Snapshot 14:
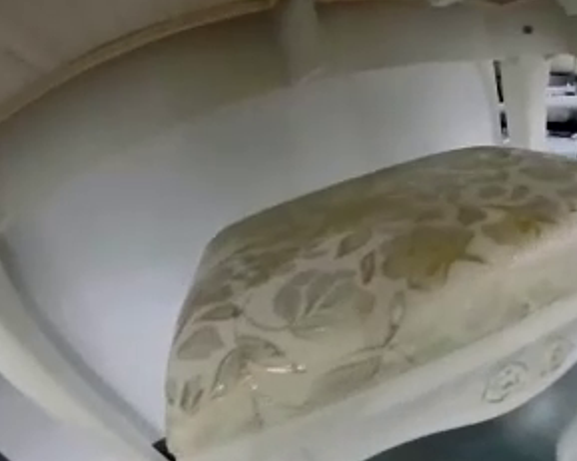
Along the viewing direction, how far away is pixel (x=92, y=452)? Around 0.395 m
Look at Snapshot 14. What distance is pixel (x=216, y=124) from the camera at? Around 0.436 m
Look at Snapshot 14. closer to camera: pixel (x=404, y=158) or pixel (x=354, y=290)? Pixel (x=354, y=290)
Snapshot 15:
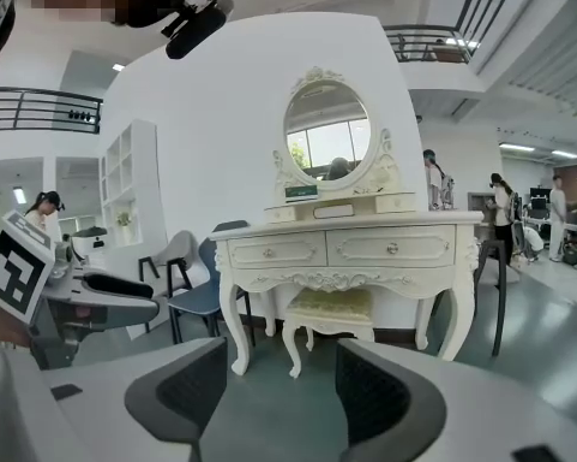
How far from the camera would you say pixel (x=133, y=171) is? Around 1.207 m
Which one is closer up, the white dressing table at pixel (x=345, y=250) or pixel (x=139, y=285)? Pixel (x=139, y=285)
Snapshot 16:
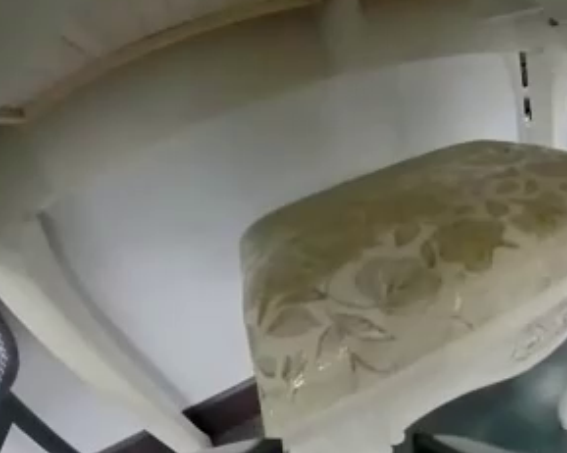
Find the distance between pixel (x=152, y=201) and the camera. Around 0.435 m
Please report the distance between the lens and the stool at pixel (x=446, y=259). Around 0.133 m
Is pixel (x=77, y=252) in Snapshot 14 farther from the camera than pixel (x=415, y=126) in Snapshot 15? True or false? False
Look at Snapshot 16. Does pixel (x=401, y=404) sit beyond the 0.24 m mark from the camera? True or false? False
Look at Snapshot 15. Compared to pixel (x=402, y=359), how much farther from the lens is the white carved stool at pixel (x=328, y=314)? Around 0.565 m
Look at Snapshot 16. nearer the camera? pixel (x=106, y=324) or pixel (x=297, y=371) Pixel (x=297, y=371)
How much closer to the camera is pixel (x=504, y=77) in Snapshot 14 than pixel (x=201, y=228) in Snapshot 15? 0.773 m
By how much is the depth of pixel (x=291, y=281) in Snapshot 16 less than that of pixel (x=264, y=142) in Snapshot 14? 0.308 m
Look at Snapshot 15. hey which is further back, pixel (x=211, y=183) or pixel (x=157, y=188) Pixel (x=157, y=188)
